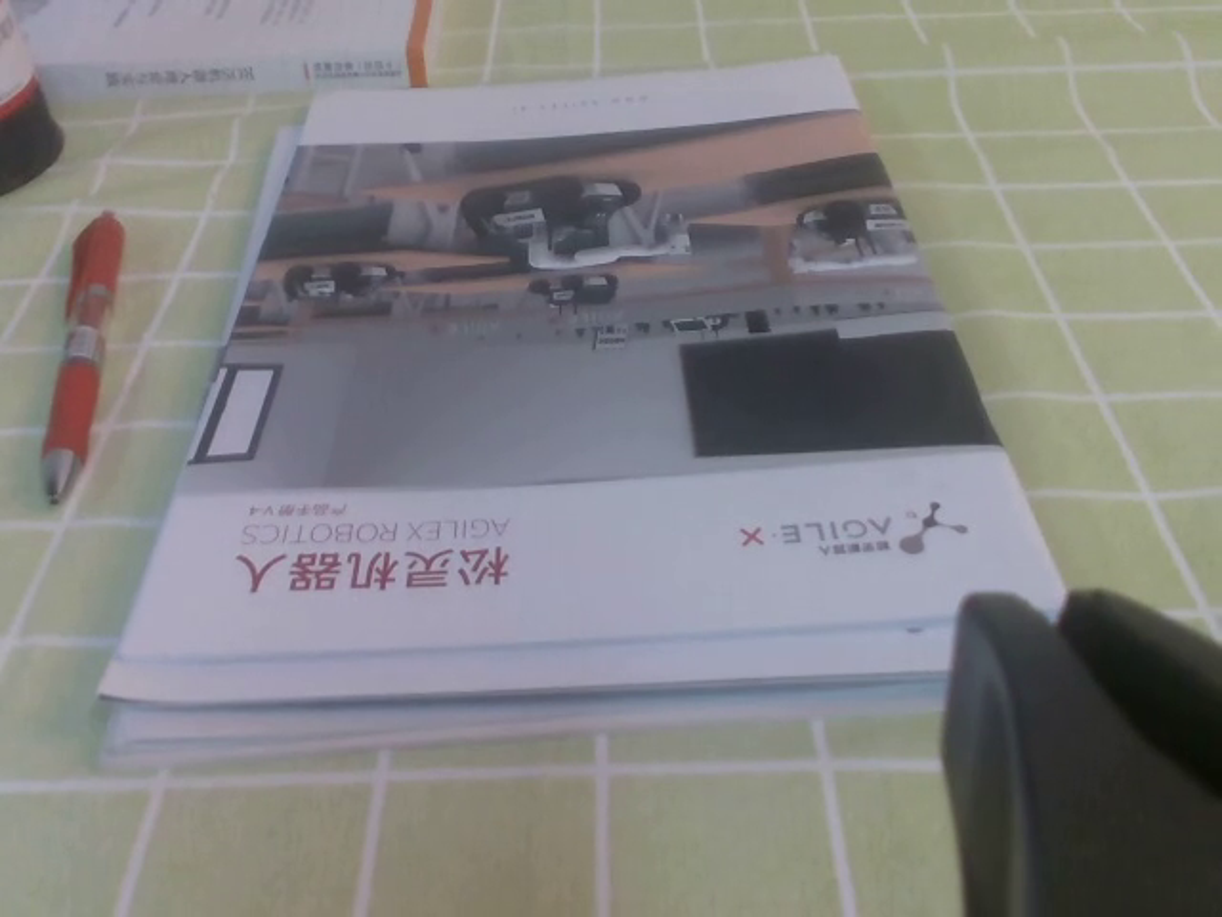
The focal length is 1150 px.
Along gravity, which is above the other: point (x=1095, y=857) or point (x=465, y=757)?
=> point (x=1095, y=857)
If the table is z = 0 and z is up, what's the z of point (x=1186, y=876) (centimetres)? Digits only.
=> 14.4
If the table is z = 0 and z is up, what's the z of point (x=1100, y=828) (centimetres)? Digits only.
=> 14.3
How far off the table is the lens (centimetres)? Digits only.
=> 21.6
